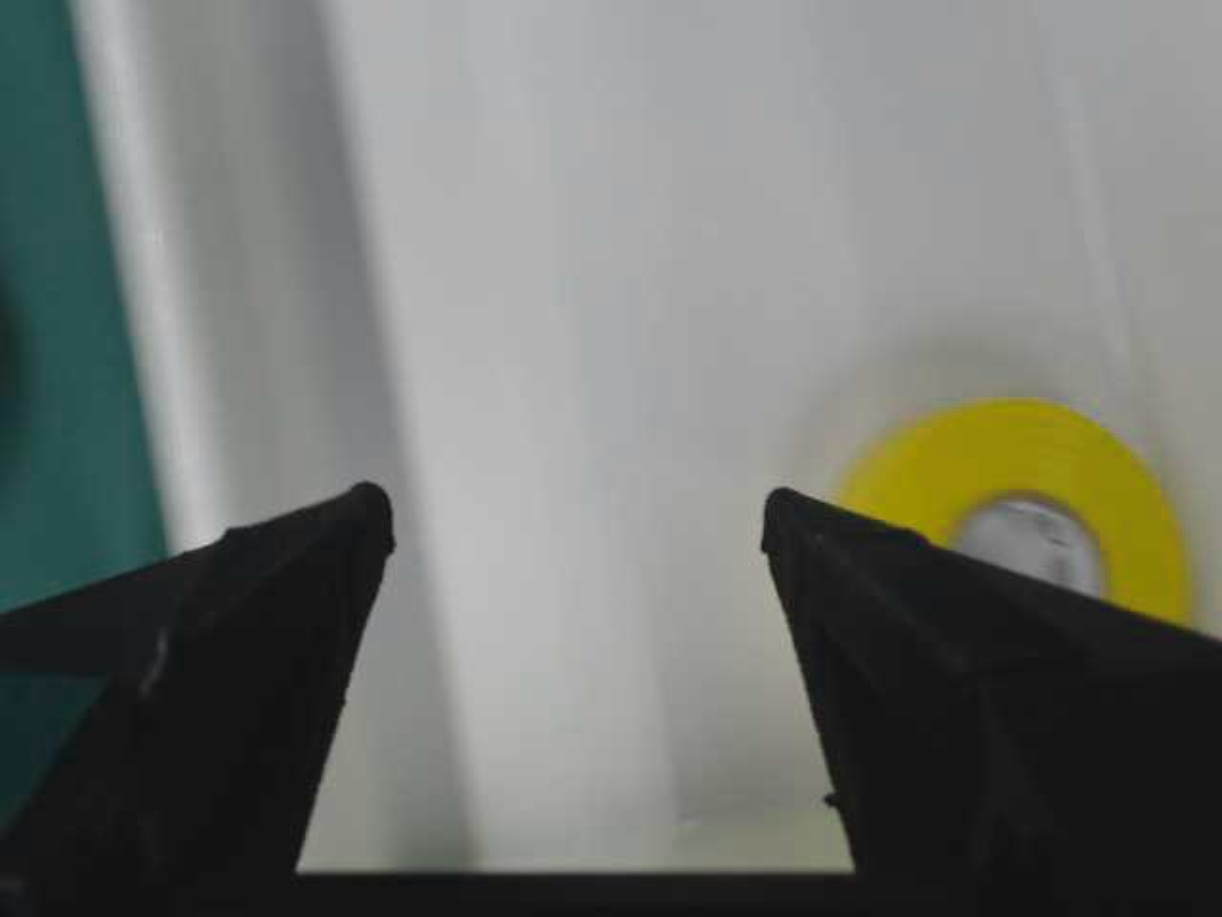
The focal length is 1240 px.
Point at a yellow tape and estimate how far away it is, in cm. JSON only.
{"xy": [993, 459], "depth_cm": 25.1}
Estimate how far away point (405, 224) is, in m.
0.249
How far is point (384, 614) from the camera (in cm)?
24.3
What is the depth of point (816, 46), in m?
0.269
